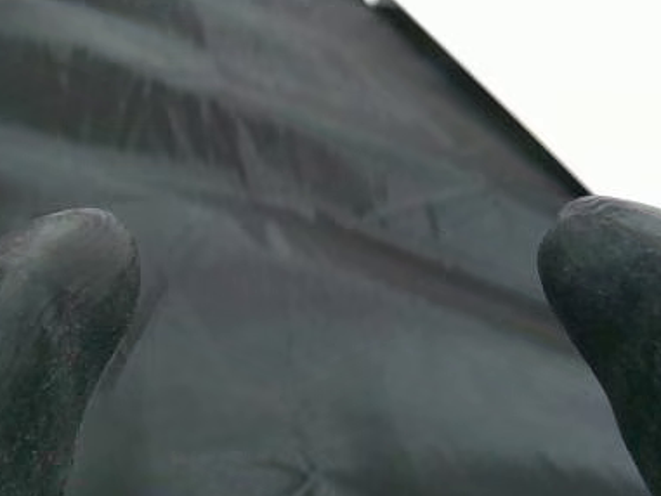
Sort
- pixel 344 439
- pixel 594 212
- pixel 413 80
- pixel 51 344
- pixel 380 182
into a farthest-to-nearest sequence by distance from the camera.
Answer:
1. pixel 413 80
2. pixel 380 182
3. pixel 344 439
4. pixel 594 212
5. pixel 51 344

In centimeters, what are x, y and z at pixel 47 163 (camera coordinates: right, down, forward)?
(-12.3, -3.6, 29.9)

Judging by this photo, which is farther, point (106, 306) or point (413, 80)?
point (413, 80)

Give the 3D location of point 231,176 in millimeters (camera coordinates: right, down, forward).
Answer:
(-44, -32, 313)

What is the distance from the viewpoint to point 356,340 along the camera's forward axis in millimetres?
245

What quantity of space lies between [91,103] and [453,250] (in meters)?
0.19

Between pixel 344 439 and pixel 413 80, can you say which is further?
pixel 413 80

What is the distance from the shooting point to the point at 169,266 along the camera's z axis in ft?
0.86

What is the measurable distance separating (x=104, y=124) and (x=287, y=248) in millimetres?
119

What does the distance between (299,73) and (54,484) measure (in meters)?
0.34

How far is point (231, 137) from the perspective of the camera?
1.106 ft

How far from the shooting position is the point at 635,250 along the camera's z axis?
0.08 m

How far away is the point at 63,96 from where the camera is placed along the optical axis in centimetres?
34.3

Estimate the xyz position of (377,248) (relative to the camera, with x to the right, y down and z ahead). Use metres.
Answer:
(0.019, 0.000, 0.287)

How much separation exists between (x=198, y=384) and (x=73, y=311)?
150 mm

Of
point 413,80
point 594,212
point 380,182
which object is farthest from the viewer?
point 413,80

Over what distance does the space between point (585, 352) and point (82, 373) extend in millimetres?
63

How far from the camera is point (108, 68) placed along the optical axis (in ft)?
1.21

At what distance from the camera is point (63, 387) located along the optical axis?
0.07 m

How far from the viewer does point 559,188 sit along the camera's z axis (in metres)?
0.34

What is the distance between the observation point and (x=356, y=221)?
30.1 cm

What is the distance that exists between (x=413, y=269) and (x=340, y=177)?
0.218ft

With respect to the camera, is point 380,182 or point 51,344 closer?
point 51,344
